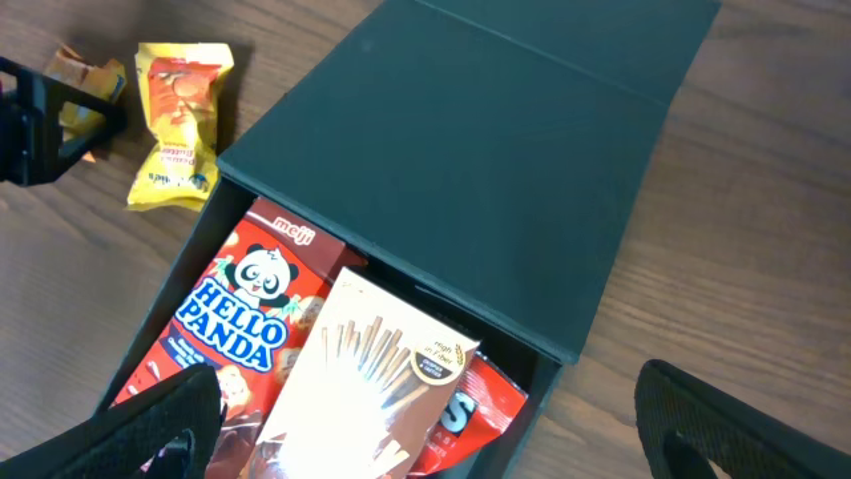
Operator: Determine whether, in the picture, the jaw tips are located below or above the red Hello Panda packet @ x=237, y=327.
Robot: below
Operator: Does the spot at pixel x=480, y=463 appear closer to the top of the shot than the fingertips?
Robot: no
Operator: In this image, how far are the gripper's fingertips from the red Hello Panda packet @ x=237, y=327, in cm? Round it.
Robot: 15
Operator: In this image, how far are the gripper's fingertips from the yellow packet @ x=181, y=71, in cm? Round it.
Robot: 29
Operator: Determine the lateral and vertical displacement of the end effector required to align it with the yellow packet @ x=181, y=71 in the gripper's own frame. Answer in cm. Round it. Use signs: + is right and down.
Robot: [-16, -5]
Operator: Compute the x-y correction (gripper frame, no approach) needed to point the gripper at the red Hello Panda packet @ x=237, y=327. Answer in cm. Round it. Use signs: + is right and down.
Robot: [-9, 6]
